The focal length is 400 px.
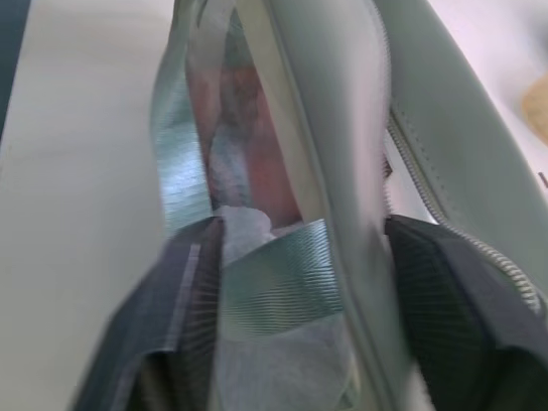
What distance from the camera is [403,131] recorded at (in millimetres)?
120

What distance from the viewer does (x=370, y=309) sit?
8.4 centimetres

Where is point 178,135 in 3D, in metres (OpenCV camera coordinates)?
(-0.041, -0.030, 0.173)

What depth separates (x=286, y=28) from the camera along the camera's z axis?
0.10m

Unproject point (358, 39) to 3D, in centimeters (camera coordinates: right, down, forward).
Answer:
(2.3, -4.5, 10.8)

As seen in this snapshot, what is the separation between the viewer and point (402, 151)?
119 mm

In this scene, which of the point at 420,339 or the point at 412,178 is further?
the point at 412,178

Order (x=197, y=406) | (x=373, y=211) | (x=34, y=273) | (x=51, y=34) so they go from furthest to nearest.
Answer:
(x=51, y=34) → (x=34, y=273) → (x=373, y=211) → (x=197, y=406)

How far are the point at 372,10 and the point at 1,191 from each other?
0.22 metres

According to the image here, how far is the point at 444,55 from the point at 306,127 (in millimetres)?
54

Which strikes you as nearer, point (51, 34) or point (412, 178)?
point (412, 178)

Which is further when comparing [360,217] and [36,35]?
[36,35]

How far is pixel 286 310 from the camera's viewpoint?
10.5 centimetres

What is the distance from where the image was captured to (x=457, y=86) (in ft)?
0.38

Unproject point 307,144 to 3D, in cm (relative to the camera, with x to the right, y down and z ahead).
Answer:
(0.8, -1.5, 9.8)

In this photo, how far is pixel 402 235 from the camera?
0.09 m

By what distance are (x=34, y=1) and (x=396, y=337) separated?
1.176ft

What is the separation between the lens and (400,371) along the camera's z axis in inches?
3.14

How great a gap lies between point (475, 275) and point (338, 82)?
0.185 ft

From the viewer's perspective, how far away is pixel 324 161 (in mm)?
95

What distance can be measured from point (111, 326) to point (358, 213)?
57 mm

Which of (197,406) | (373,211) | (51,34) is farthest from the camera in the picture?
(51,34)

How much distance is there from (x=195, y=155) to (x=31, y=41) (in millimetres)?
212
